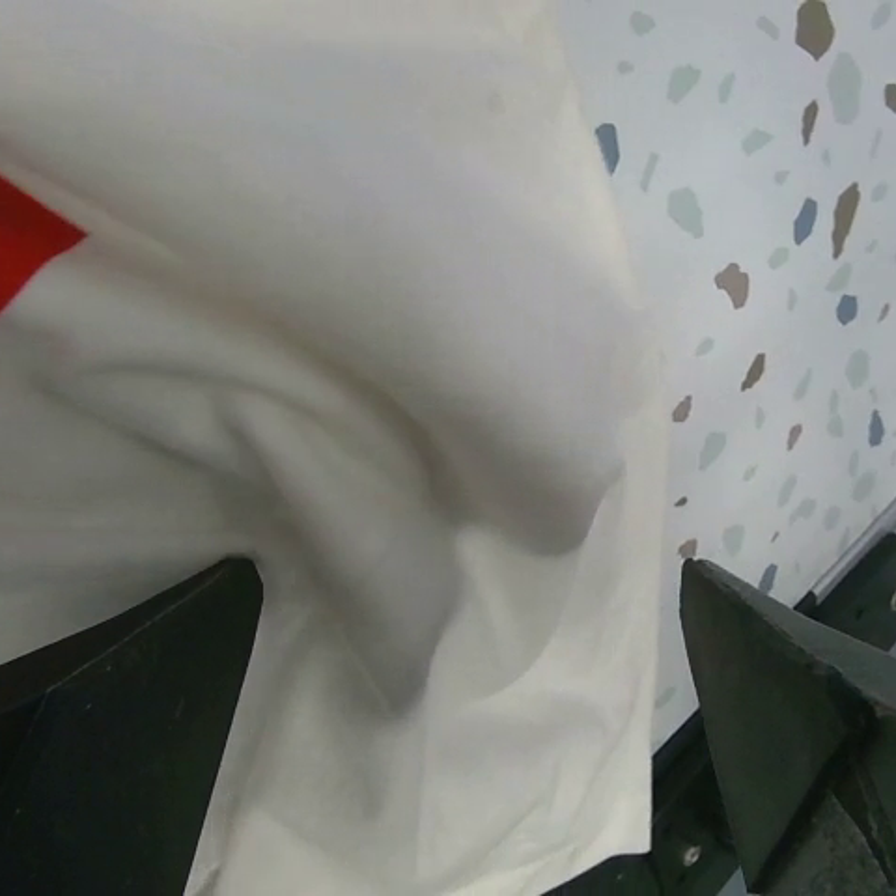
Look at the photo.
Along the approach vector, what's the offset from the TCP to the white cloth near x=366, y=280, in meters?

0.038 metres

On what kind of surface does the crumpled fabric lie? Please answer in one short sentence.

The fabric lies on a pale surface with a speckled, terrazzo-like pattern.

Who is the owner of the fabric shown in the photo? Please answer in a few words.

The photo cannot show that.

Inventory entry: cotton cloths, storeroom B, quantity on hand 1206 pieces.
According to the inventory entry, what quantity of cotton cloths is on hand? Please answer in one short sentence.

The quantity on hand is 1206 pieces.

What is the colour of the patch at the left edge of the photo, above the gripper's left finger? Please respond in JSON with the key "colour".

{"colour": "red"}

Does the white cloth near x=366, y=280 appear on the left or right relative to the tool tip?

left

